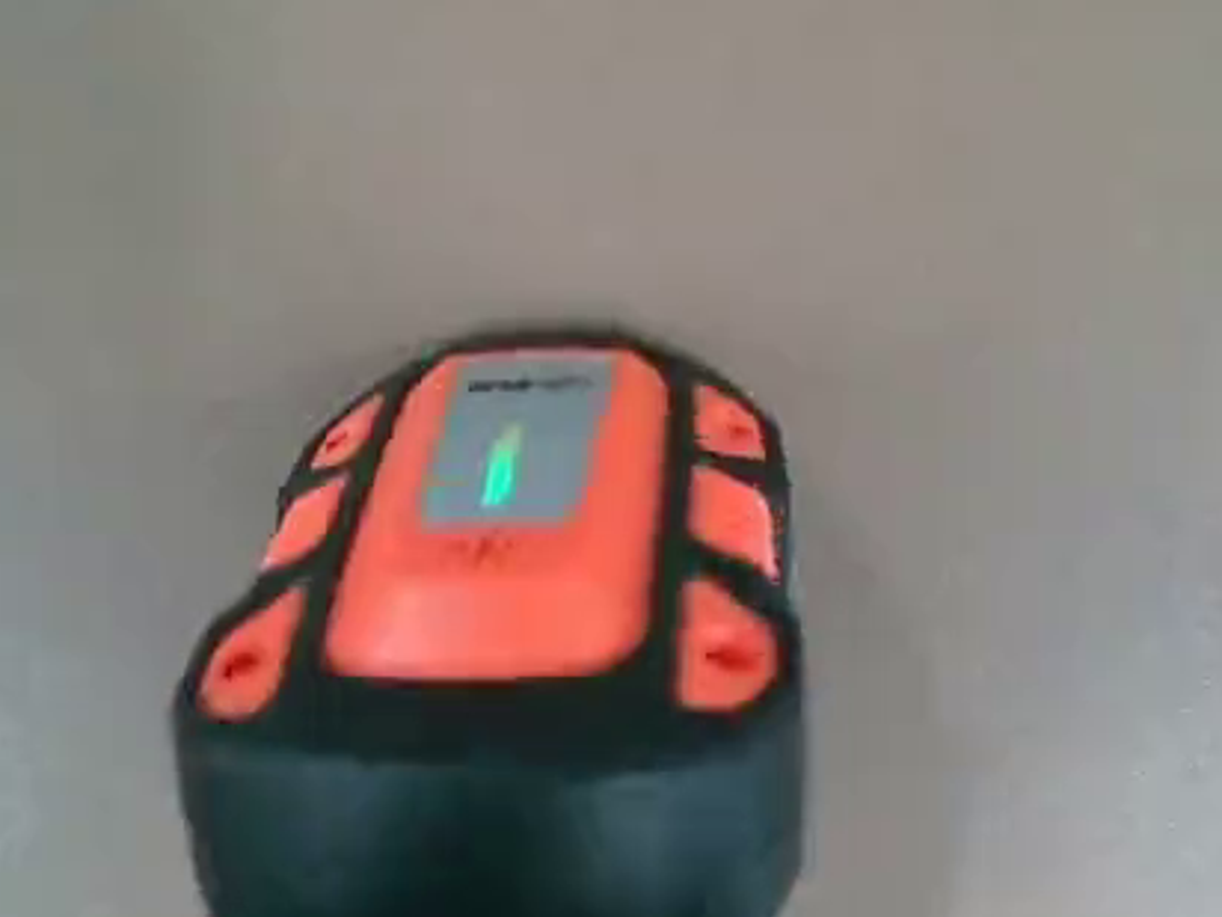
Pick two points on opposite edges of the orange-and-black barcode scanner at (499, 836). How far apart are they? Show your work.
True span: about 5.6 cm
Edges: (193, 842), (798, 831)
Apparent span = sqrt((798 - 193)^2 + (842 - 831)^2) = 605 px
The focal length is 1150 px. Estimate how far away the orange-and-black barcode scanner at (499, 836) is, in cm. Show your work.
Depth = focal length * true span / apparent span = 1150 * 5.6 / 605 = 10.6 cm
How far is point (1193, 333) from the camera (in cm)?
17.6
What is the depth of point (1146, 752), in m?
0.19
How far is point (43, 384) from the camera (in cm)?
18.7
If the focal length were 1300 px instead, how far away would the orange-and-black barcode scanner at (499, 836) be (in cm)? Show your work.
Depth = focal length * true span / apparent span = 1300 * 5.6 / 605 = 12.0 cm
